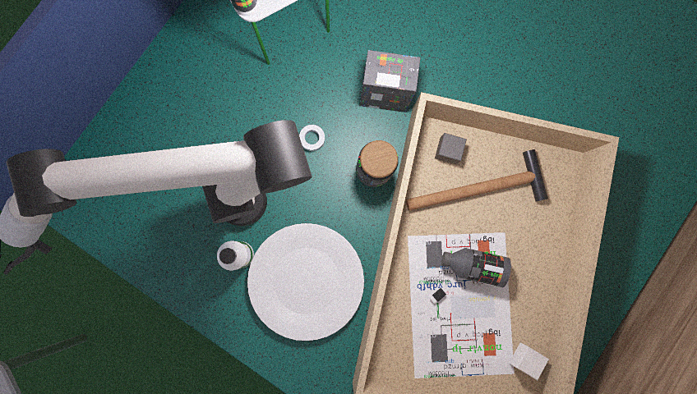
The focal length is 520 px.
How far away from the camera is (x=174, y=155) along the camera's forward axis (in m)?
0.772

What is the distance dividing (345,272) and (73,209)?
1.945ft

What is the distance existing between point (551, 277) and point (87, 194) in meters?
0.911

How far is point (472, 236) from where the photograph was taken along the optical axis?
3.691 feet

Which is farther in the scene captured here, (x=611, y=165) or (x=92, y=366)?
(x=92, y=366)

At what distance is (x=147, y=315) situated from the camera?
5.831ft

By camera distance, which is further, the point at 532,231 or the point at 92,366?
the point at 92,366

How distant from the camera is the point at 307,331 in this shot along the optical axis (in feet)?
3.565

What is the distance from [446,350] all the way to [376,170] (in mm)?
418

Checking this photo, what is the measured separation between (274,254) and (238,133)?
0.274 metres

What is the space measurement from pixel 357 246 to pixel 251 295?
244mm

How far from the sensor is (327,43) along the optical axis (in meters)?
1.161

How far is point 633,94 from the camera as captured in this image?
1166mm

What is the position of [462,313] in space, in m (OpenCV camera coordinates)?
(0.241, 0.246, 1.109)

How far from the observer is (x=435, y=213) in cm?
112.8

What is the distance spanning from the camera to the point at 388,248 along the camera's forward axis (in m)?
1.002

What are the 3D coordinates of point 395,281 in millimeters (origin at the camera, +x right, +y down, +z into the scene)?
(100, 179, 1113)

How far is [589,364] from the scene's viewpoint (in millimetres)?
1109

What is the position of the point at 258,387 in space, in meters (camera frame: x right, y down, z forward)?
(-0.303, 0.640, 1.764)

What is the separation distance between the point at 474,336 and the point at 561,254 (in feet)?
0.851

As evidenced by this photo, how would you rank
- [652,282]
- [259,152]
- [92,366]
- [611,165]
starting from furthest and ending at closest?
[92,366], [652,282], [611,165], [259,152]

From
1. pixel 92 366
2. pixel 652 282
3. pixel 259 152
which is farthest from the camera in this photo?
pixel 92 366
